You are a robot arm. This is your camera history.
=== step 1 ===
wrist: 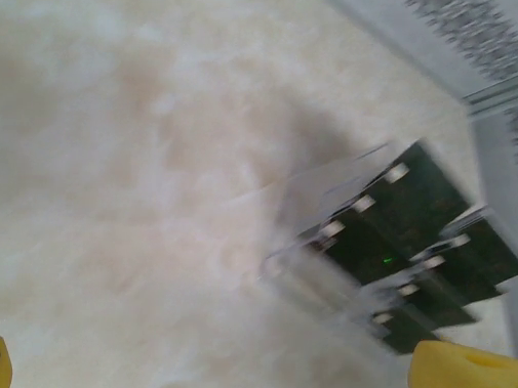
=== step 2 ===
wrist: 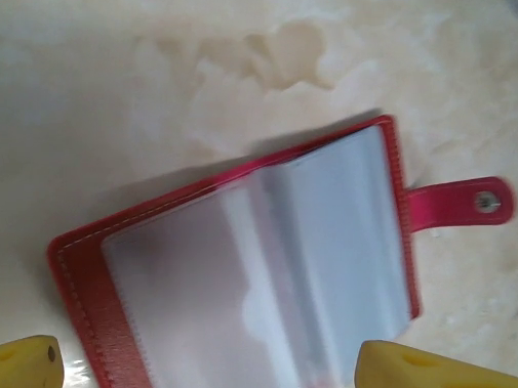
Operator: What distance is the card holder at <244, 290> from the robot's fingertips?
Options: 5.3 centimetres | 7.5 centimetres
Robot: 5.3 centimetres
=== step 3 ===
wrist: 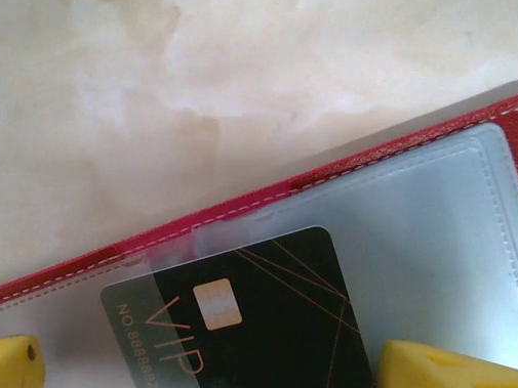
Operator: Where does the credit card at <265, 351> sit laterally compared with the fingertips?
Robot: Right 1.3 centimetres
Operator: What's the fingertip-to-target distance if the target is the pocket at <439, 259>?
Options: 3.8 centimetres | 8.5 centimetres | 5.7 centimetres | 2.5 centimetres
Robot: 5.7 centimetres
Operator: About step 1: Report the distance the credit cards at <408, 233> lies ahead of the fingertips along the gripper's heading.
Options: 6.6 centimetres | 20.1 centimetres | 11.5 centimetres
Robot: 20.1 centimetres
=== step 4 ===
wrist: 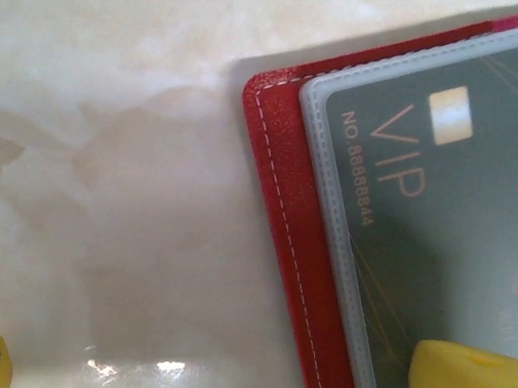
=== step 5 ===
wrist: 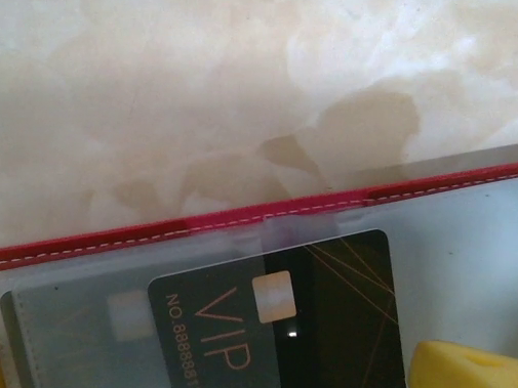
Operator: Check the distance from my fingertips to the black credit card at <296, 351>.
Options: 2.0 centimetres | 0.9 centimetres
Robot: 2.0 centimetres
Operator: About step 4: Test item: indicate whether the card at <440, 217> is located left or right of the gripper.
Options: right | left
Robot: right
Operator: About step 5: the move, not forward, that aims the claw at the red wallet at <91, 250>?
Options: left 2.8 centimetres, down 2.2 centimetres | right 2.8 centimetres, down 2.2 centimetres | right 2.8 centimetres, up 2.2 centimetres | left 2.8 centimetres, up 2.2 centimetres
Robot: left 2.8 centimetres, up 2.2 centimetres
